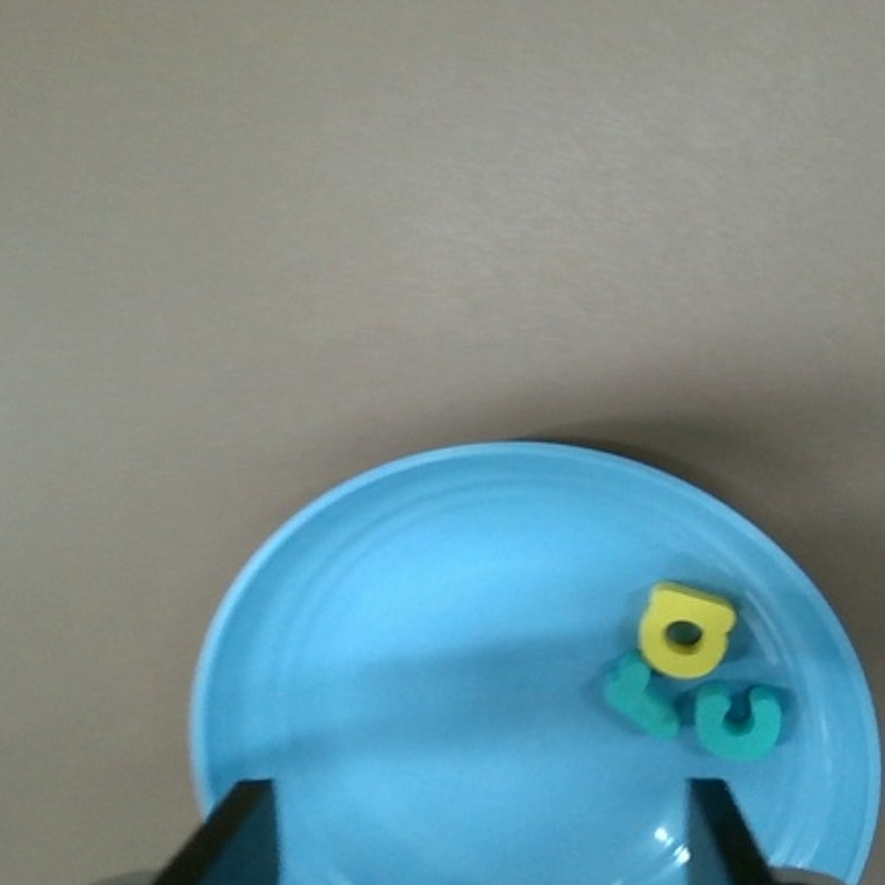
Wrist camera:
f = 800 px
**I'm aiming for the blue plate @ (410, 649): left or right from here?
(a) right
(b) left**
(b) left

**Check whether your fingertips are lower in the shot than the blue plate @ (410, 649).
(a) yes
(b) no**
(a) yes

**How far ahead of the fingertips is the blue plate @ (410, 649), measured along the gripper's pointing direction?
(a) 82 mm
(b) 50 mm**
(a) 82 mm

